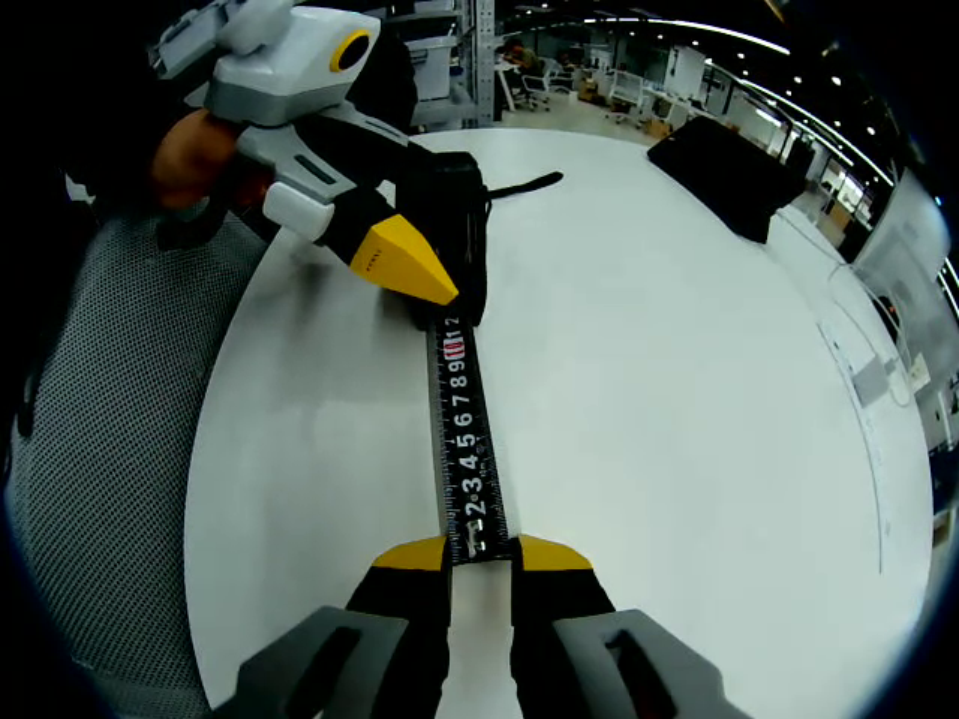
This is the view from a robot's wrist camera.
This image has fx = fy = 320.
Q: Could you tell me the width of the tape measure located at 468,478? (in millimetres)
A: 22 mm
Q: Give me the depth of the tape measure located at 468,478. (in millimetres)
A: 117 mm
